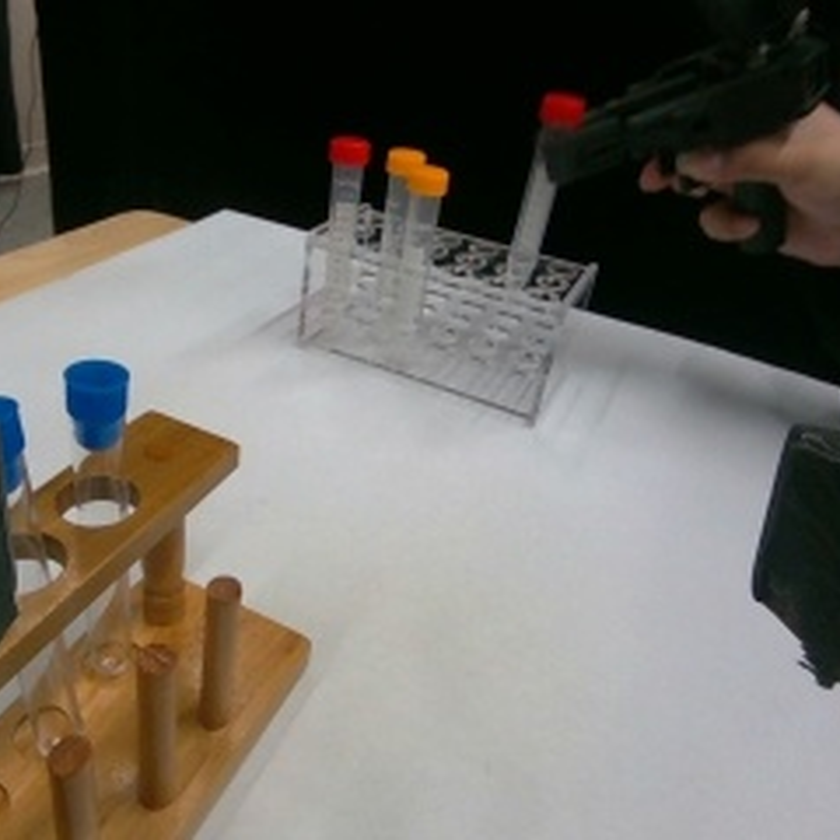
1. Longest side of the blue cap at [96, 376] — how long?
Around 2.3 cm.
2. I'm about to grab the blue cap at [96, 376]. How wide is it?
Around 1.4 cm.
